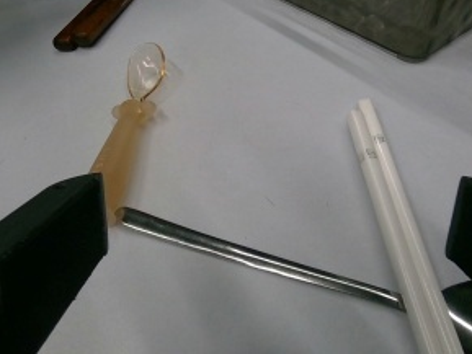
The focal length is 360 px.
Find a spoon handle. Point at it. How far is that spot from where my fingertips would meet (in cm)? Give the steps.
Where the fingertips would meet: at (268, 179), depth ≈ 11.2 cm
Spoon handle: at (113, 163), depth ≈ 17.5 cm
Ahead = object depth - fingertip depth = 17.5 - 11.2 = 6.3 cm
Right of the fingertips ≈ -7.1 cm
Down from the fingertips ≈ -0.4 cm
Total distance = √(ahead² + right² + down²) = √(6.3² + (-7.1)² + (-0.4)²) = 9.5 cm
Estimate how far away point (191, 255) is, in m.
0.151
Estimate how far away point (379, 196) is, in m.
0.150
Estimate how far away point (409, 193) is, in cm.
15.6
